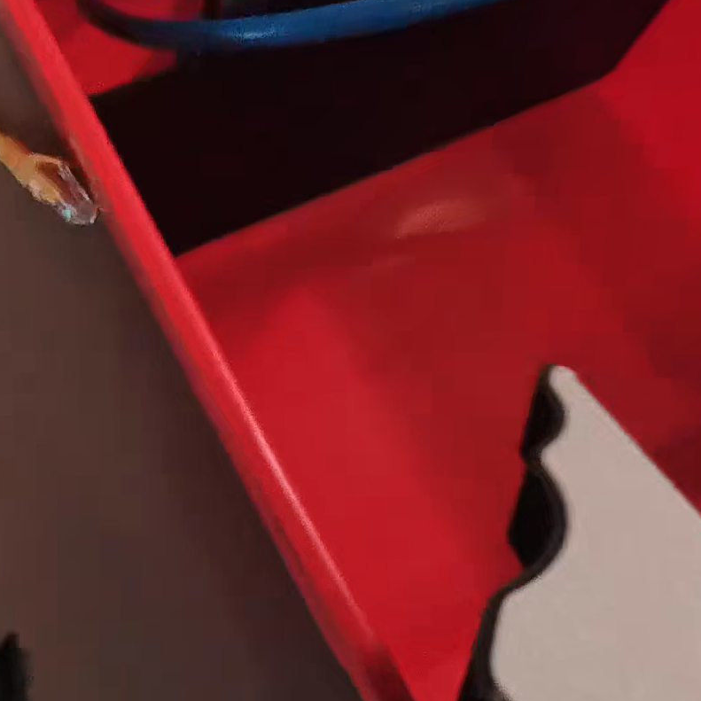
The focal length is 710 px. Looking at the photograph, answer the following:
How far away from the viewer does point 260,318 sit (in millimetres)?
230

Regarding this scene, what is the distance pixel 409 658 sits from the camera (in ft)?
0.65

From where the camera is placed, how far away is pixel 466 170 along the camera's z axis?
0.27 m

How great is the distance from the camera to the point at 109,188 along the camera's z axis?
0.13 meters

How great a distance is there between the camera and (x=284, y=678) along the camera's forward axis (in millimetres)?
190

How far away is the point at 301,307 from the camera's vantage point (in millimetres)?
234
